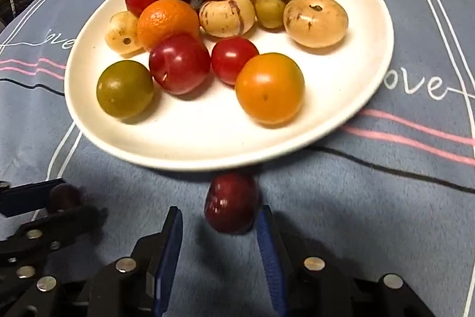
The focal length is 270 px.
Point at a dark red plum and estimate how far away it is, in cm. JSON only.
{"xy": [230, 204], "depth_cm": 12.2}
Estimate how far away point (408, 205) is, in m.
0.117
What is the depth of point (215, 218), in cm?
12.4
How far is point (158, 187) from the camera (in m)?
0.160
